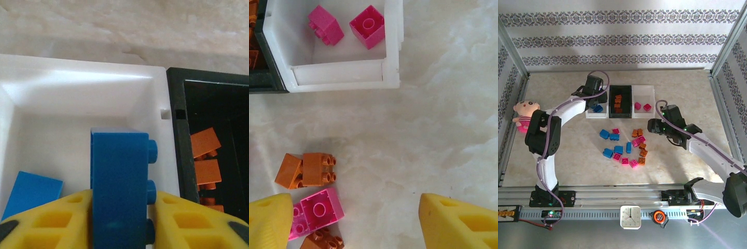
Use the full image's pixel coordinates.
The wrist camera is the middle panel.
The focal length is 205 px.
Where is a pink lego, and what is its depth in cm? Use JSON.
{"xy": [321, 208], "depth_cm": 19.7}
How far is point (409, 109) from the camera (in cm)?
21.4
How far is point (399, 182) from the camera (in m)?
0.202
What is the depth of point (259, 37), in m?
0.189
